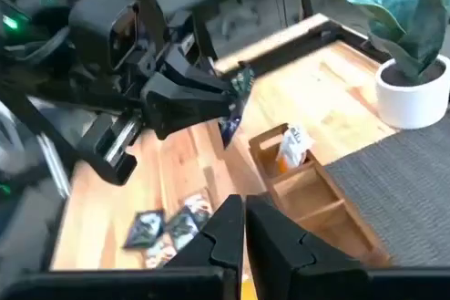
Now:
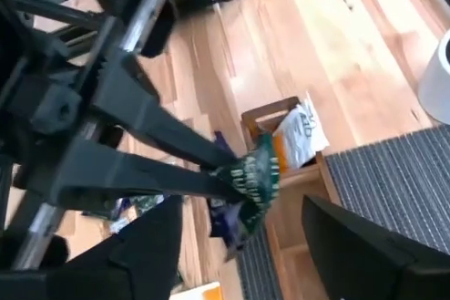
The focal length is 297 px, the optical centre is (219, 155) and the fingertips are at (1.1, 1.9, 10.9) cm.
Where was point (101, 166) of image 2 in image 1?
[166, 89]
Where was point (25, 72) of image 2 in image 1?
[134, 50]
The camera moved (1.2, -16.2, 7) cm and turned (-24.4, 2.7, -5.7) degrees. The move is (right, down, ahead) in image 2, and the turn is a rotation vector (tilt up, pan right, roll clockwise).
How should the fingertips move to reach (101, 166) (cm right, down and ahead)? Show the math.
In image 1: (166, 89)
Lens distortion: small
With the camera's turn undone = (166, 89) rotated by (24.4, -2.7, 5.7) degrees = (153, -77)
Shift in y = -77 - 166 = -243 px
Pixels from centre = -77 - 155 = -232 px
Depth = (focal length * move down - pixels from centre * move ahead) / shift = (297 * (-16.2) - (-232) * 7) / (-243) = (-4811.4 - (-1624)) / (-243) = -3187.4 / (-243) = 13.1 cm
Right of the camera = (x - centre x) * depth / focal length = (101 - 219) * 13.1 / 297 = -5.2 cm
Down from the camera = (y - centre y) * depth / focal length = (166 - 155) * 13.1 / 297 = 0.5 cm
Offset = (right, down, depth) - fingertips = (-5.2, 0.5, 13.1) - (1.1, 1.9, 10.9) = (-6.3, -1.4, 2.2) cm
Would the fingertips close on that exact spot? no
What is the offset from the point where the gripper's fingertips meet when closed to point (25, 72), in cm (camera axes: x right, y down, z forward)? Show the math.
In image 1: (134, 50)
Lens distortion: small
With the camera's turn undone = (134, 50) rotated by (24.4, -2.7, 5.7) degrees = (111, -148)
Shift in y = -148 - 72 = -220 px
Pixels from centre = -148 - 155 = -303 px
Depth = (focal length * move down - pixels from centre * move ahead) / shift = (297 * (-16.2) - (-303) * 7) / (-220) = (-4811.4 - (-2121)) / (-220) = -2690.4 / (-220) = 12.2 cm
Right of the camera ~ -8.1 cm
Down from the camera ~ -3.5 cm
Offset = (right, down, depth) - fingertips = (-8.1, -3.5, 12.2) - (1.1, 1.9, 10.9) = (-9.2, -5.4, 1.3) cm
Would the fingertips close on that exact spot? no
